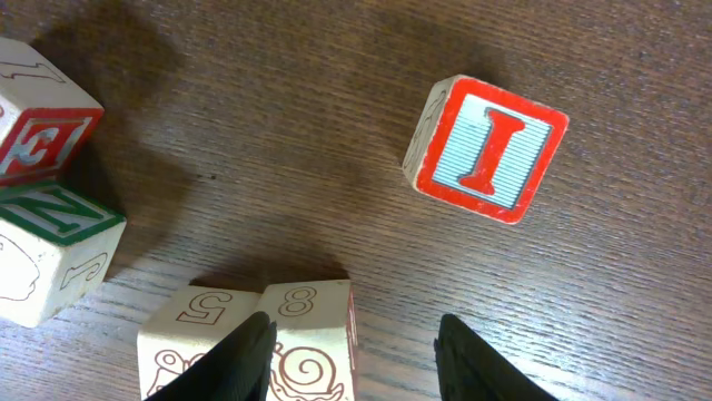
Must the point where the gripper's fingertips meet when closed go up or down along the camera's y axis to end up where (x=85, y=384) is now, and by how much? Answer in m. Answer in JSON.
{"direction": "down", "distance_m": 0.041}

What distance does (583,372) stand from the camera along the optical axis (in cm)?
13.5

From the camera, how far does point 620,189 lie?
0.118m

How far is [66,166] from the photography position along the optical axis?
0.122 metres

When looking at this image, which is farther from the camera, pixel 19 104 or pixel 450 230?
pixel 450 230

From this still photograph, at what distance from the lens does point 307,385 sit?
104 millimetres

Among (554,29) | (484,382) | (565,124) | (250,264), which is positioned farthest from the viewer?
(250,264)

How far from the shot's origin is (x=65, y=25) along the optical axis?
11.4cm

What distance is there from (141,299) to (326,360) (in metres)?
0.081

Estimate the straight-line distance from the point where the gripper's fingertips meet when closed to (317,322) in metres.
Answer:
0.013

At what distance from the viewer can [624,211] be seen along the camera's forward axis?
4.73 inches

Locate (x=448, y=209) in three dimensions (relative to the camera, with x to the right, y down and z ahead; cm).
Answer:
(3.3, 0.4, 12.3)

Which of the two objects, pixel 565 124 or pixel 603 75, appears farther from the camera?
pixel 603 75

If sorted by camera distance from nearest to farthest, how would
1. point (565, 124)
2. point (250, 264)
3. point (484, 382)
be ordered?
point (484, 382) < point (565, 124) < point (250, 264)

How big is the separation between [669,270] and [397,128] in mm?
107

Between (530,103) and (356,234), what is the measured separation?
0.068 meters

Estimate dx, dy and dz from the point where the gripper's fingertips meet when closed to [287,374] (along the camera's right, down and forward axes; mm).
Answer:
(-19, 16, 10)

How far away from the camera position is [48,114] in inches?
3.88

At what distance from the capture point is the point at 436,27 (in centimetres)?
10.9

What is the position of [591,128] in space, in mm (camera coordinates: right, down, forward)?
(76, -23, 114)

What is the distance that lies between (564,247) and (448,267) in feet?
0.132

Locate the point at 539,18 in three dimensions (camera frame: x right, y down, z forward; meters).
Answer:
(0.056, -0.054, 0.108)

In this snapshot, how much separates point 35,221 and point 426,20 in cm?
12.9

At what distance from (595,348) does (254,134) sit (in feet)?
0.477

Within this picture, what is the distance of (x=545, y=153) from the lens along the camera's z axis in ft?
0.283

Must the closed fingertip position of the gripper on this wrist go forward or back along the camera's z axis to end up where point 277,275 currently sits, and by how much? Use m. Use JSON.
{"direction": "forward", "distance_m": 0.037}

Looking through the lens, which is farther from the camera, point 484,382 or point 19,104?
point 19,104
